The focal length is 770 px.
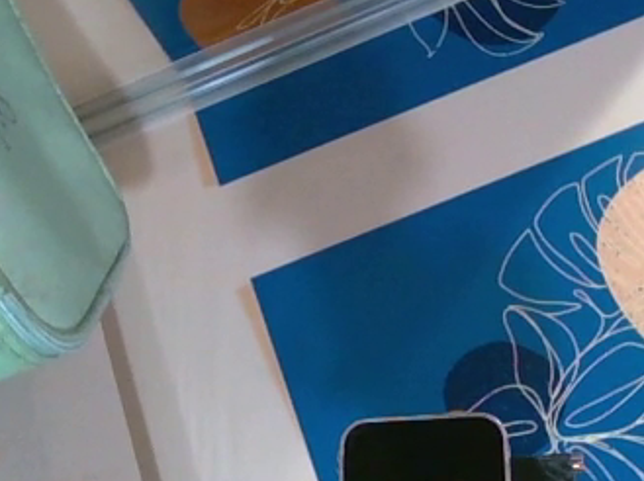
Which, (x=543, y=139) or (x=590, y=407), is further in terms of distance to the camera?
(x=543, y=139)

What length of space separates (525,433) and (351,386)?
16.7 cm

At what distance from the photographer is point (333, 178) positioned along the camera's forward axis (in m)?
0.81

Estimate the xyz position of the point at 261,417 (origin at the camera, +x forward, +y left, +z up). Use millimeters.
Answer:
(726, 57, -168)

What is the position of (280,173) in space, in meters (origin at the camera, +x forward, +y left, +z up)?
(0.820, 0.042, 0.069)

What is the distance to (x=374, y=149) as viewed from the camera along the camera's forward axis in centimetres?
80.9

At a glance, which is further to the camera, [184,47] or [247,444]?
[184,47]

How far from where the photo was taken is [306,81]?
85.5 cm

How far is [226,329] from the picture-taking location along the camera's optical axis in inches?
30.16

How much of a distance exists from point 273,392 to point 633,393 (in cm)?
33.3

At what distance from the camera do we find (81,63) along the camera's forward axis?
2.679ft

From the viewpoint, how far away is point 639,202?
729 mm

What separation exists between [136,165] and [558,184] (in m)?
0.45

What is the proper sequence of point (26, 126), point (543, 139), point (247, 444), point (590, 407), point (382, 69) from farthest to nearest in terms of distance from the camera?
1. point (382, 69)
2. point (543, 139)
3. point (247, 444)
4. point (590, 407)
5. point (26, 126)

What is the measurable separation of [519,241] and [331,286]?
0.19 m

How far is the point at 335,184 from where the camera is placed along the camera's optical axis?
80.2cm

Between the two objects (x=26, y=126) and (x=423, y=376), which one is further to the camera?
(x=423, y=376)

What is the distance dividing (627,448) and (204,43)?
58.9cm

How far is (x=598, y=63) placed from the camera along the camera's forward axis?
2.595 feet

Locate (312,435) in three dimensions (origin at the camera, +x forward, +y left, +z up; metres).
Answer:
(0.710, 0.009, -0.182)

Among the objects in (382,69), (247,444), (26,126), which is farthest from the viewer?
(382,69)

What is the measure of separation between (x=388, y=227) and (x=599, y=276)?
0.21 metres

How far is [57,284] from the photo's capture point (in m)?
0.43
